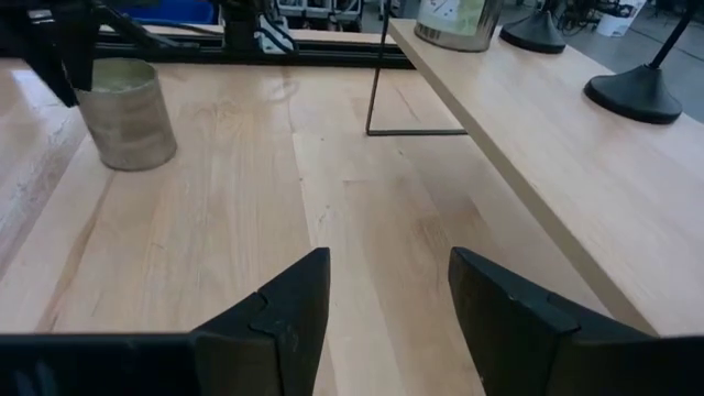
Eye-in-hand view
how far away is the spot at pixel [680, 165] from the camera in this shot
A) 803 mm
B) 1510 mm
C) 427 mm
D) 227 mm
D) 227 mm

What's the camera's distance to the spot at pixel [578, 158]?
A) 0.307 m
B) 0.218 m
B) 0.218 m

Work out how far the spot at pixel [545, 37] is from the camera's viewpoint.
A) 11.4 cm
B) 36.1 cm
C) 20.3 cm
B) 36.1 cm

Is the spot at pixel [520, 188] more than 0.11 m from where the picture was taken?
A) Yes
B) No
A) Yes

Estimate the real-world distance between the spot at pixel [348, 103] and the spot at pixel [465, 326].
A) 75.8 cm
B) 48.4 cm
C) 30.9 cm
B) 48.4 cm

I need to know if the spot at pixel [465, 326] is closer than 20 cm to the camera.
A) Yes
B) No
A) Yes

